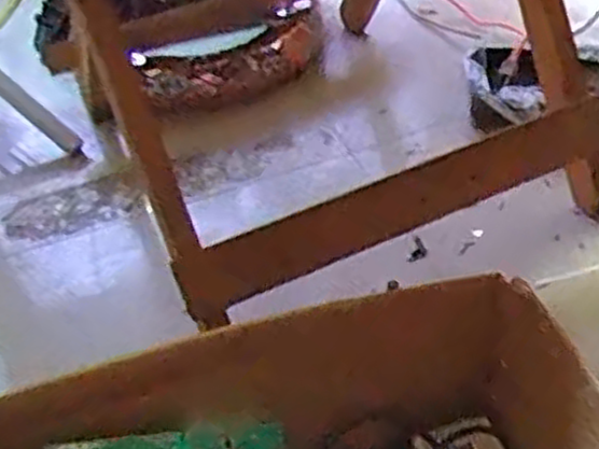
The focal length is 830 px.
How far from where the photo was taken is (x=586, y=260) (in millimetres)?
855

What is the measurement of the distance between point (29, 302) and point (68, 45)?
1.089ft

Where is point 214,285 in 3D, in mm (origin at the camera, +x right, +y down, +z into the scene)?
(-72, 53, 720)

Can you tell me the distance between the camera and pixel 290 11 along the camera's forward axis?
1151mm

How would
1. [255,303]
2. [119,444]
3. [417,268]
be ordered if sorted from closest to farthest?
[119,444], [255,303], [417,268]

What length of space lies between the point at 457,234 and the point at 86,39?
1.743 ft

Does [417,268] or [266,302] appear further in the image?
[417,268]

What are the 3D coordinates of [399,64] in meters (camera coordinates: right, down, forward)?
(0.153, -0.244, 1.273)

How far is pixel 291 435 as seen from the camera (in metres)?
0.601

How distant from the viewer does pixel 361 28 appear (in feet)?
3.987

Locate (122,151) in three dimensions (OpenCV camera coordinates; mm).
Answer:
(-219, -90, 1058)

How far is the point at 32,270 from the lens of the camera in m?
0.906

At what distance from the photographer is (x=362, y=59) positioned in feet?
4.038

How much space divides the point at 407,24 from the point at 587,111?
481 mm

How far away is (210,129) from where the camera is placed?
107.3 centimetres

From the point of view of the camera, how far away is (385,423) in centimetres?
62.5

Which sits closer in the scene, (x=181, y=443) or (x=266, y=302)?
(x=181, y=443)

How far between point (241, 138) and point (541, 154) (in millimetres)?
436

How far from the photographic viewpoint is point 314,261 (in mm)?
759

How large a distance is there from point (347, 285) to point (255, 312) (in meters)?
0.096

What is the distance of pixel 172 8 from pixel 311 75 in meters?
0.213

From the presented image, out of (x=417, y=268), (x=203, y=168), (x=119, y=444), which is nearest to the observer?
(x=119, y=444)

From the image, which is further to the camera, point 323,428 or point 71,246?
point 71,246
